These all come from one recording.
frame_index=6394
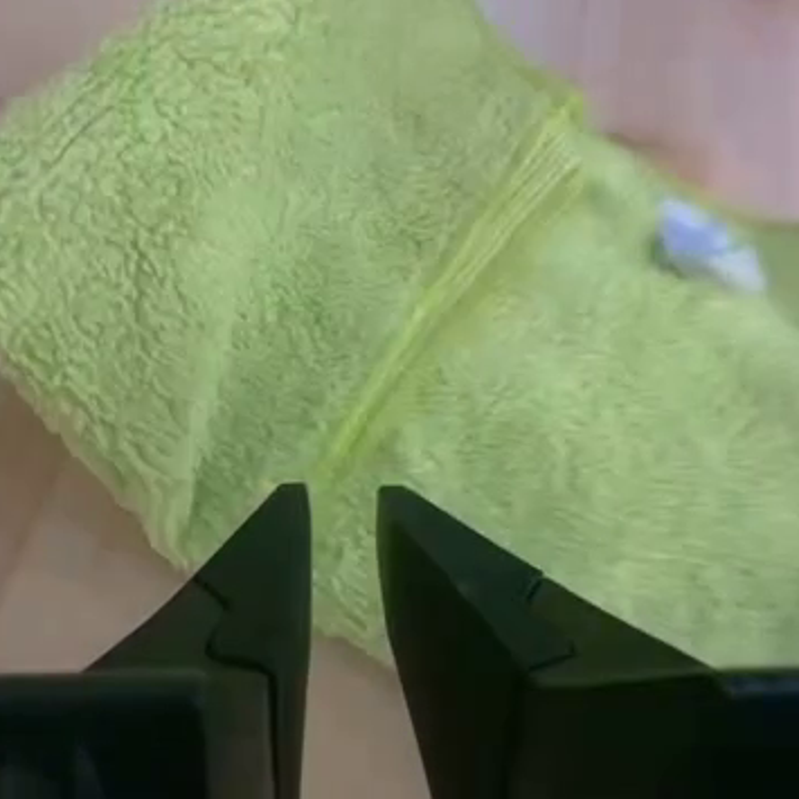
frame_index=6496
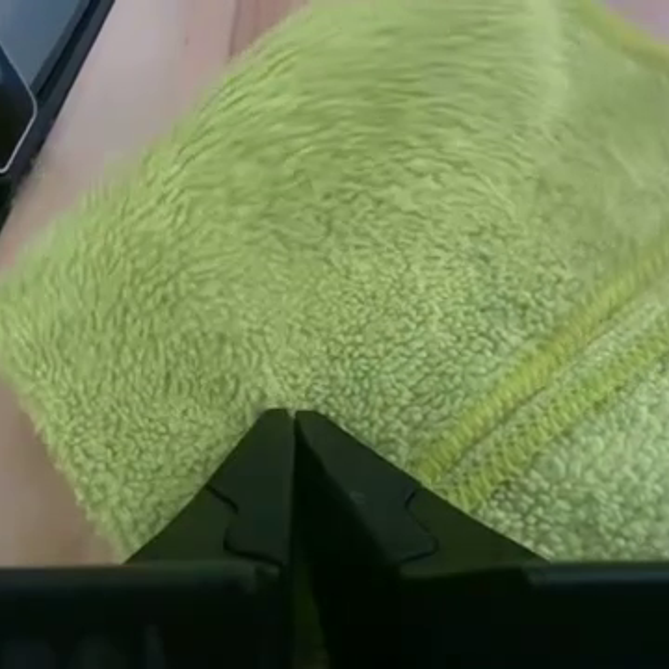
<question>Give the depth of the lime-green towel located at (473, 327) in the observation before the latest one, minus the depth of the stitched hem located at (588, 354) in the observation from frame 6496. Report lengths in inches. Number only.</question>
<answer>2</answer>
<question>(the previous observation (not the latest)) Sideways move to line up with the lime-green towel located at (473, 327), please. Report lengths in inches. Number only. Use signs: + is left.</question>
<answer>-1</answer>
